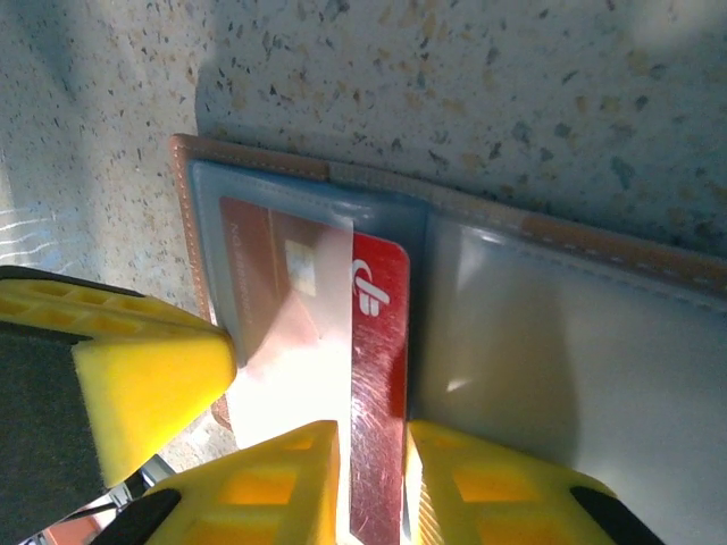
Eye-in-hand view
Q: So how far away from us is the red card located at column 381, row 329 in this picture (millimetres)? Just the number.
A: 84
Q: So how far away from us is the spot at column 156, row 192 in this picture (millimetres)? Just the number.
A: 151
Q: So how far away from us is the spot at column 21, row 421 in this picture (millimetres)? Just the number.
A: 91
Q: So how far away from us is the spot at column 574, row 402 in this picture (millimetres)? Just the number.
A: 66
Q: So how far away from us is the spot at column 532, row 450 in this picture (millimetres)? Just the number.
A: 75
Q: So how far away from us is the spot at column 368, row 145 in this picture (millimetres)? Just the number.
A: 86
Q: In this image, which is closer: the spot at column 452, row 365 or the spot at column 249, row 141?
A: spot at column 452, row 365
